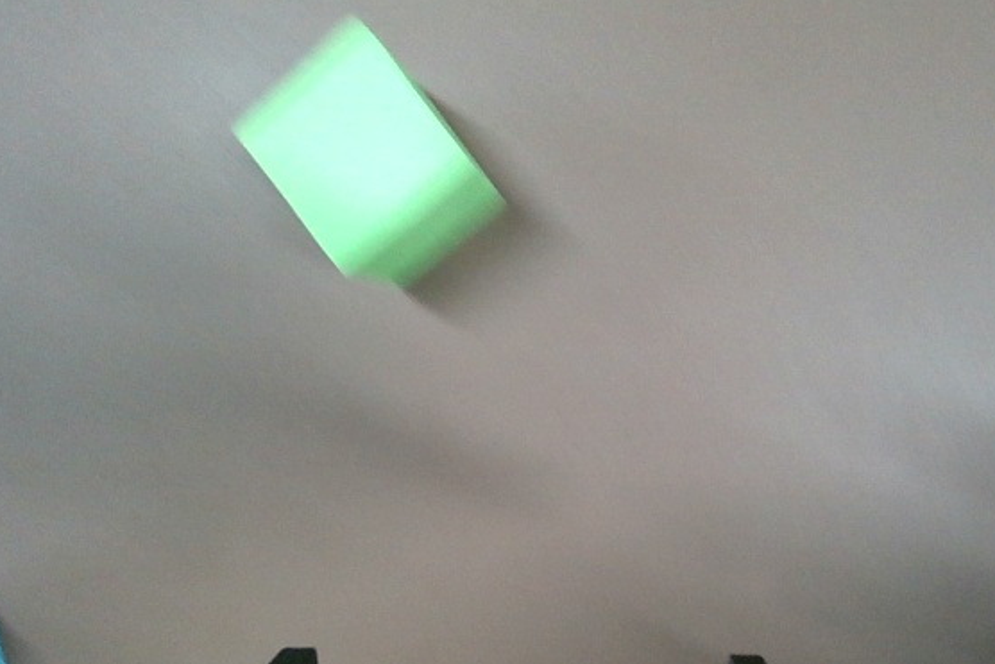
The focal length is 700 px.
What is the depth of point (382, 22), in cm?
29.0
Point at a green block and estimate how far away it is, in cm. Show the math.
Pixel: (349, 140)
Edge pixels: (298, 215), (433, 107)
Apparent span = sqrt((433 - 298)**2 + (215 - 107)**2) = 173 px
True span ~ 6.1 cm
Distance = focal length * true span / apparent span = 700 * 6.1 / 173 = 24.7 cm
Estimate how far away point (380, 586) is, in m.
0.324
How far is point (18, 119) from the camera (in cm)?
30.4
